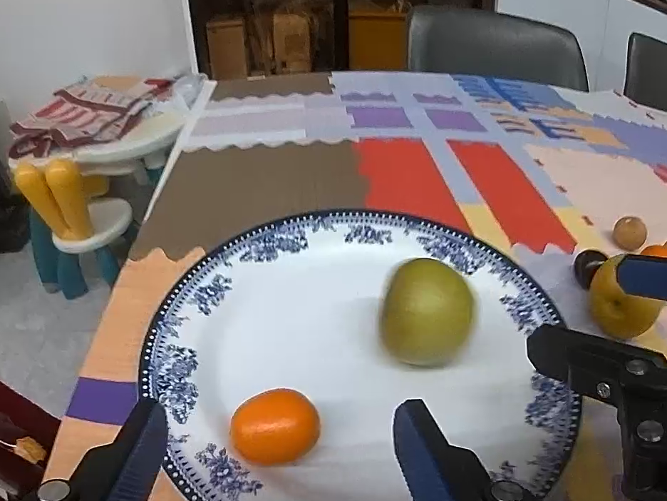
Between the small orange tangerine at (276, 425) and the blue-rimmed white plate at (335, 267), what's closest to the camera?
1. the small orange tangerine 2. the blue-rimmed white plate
1.
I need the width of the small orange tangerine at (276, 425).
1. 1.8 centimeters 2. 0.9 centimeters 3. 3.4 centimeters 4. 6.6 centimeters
3.
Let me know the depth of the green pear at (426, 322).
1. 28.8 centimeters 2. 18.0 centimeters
2.
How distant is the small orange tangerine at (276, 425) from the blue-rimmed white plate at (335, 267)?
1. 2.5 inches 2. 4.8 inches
2.
